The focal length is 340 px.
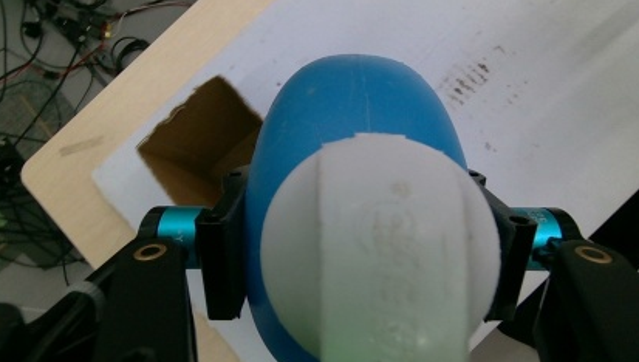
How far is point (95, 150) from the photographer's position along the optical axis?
458 millimetres

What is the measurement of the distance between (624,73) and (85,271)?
53.75 inches

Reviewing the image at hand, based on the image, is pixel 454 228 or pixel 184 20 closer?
pixel 454 228

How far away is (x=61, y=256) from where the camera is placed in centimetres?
106.9

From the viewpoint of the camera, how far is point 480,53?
0.44m

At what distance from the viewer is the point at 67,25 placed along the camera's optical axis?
1247 millimetres

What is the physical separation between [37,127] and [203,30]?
114.1 cm

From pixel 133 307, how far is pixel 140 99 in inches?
18.78

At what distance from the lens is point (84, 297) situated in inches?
2.65

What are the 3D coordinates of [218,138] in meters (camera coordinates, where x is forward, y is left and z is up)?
(0.386, 0.115, 0.049)

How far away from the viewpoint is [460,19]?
443 millimetres

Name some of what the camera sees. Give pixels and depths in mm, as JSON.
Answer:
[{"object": "bottle cap", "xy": [379, 252], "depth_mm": 53}]

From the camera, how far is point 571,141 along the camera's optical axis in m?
0.42

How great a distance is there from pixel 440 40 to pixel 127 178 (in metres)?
0.45

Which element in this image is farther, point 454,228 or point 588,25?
point 588,25

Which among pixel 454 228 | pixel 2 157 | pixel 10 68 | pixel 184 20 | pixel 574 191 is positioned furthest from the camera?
pixel 10 68

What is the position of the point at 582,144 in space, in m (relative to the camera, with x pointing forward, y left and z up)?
(0.419, -0.332, 0.046)

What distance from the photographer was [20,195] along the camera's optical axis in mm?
1094
